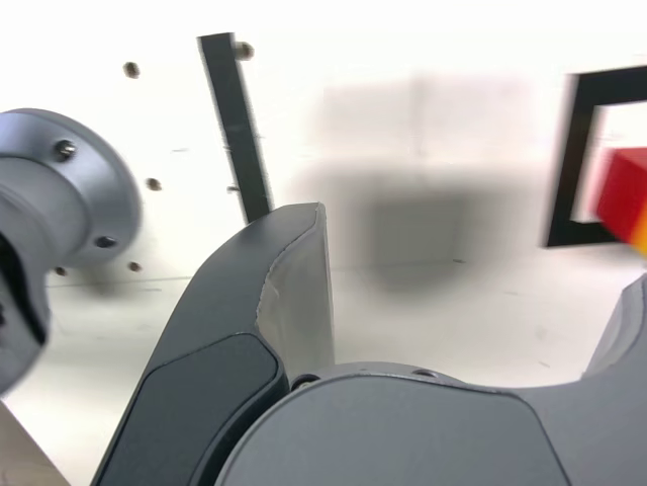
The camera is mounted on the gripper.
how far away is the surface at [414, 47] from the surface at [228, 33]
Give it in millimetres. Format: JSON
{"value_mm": 96}
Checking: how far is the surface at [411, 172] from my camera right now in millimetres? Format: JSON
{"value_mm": 234}
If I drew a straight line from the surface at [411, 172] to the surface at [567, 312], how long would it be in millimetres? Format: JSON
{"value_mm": 160}
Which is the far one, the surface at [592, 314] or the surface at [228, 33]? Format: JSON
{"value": "surface at [592, 314]"}
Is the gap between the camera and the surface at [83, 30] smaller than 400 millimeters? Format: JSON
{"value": true}
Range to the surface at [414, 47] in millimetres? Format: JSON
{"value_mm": 200}
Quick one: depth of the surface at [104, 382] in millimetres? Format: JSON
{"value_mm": 353}
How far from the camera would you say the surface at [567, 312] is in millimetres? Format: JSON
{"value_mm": 280}
